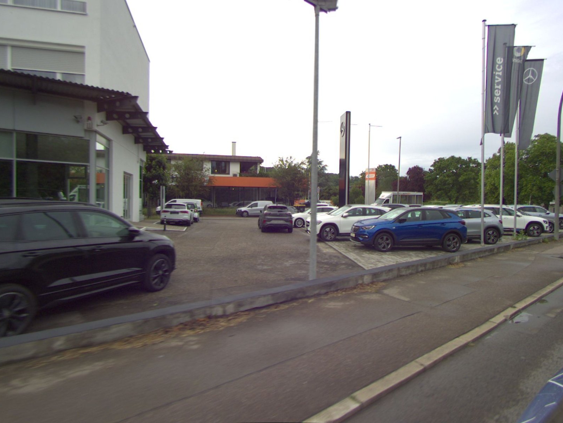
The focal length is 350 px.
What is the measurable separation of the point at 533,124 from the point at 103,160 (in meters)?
21.6

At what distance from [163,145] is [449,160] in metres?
62.7

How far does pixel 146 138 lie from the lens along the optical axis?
67.5 ft

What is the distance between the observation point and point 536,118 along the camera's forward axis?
18.4 meters

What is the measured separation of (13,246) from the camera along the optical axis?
4109 mm

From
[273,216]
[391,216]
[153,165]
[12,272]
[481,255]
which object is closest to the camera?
[12,272]

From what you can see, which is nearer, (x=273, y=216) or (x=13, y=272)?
(x=13, y=272)

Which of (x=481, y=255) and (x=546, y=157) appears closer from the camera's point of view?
(x=481, y=255)

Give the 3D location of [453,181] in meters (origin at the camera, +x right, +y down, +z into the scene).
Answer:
(32.88, -5.54, 66.91)

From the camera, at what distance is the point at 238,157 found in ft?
152

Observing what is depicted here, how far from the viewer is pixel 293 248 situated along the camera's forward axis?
1297cm

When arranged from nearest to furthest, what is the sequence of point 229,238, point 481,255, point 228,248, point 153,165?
point 481,255 < point 228,248 < point 229,238 < point 153,165

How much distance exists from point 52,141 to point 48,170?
256 cm

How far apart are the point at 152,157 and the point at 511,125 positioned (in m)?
24.1

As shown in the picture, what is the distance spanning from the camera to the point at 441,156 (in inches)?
2809

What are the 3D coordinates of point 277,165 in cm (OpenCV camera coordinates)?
(-53, -528, 4179)

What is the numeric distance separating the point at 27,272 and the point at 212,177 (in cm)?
4122

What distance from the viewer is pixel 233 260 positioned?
33.2ft

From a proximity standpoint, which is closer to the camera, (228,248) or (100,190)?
(228,248)

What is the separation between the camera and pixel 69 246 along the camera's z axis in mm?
4764

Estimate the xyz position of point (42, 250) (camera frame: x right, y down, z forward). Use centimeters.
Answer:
(-304, 48, 443)

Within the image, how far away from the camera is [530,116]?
18.5 m

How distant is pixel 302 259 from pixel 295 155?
1353 inches
